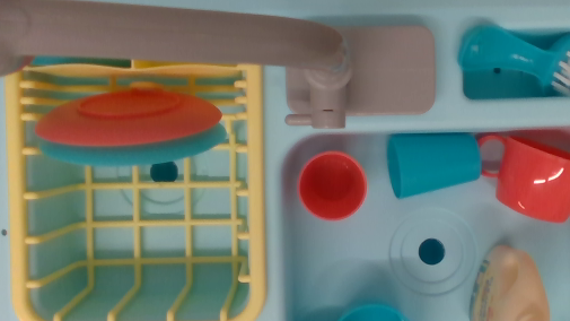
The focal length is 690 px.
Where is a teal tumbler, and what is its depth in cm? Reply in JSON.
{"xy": [432, 165], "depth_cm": 42.6}
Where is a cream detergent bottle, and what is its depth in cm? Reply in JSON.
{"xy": [510, 298], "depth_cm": 39.4}
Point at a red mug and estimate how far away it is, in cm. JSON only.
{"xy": [546, 175], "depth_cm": 41.4}
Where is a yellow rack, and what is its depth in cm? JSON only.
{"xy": [46, 318], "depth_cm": 39.0}
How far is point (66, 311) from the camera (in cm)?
40.2
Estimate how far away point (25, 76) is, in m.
0.399
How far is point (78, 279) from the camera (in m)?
0.438
